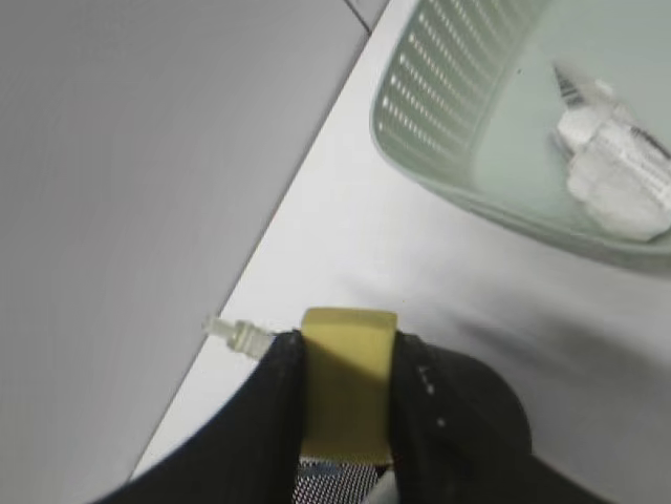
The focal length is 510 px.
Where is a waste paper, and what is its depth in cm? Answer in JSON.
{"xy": [619, 169], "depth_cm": 24.3}
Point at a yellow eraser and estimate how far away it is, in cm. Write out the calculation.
Location: (346, 403)
Endpoints: (308, 384), (388, 388)
Size in the image = √((388 - 308)² + (388 - 384)²) = 80 px
Actual size ≈ 1.7 cm
Depth = focal length × actual size / size in the image = 510 × 1.7 / 80 = 10.8 cm
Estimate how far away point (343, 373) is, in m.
0.106
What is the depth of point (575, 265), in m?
0.252
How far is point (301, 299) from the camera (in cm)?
32.5
